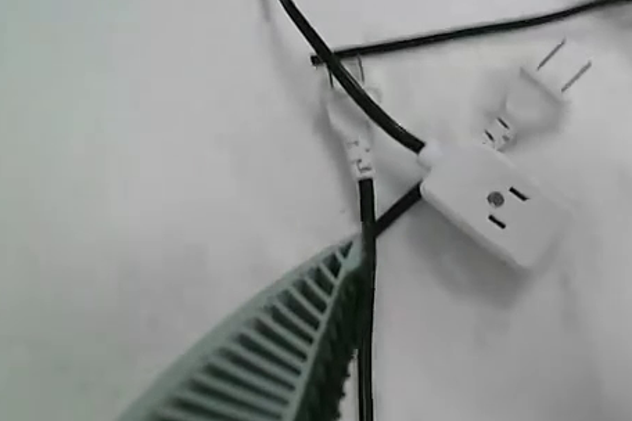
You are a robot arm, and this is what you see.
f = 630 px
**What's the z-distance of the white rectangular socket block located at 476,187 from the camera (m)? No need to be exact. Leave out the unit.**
0.20

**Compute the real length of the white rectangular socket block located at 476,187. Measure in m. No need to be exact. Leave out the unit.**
0.04

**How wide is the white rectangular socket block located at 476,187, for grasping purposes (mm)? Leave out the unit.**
25

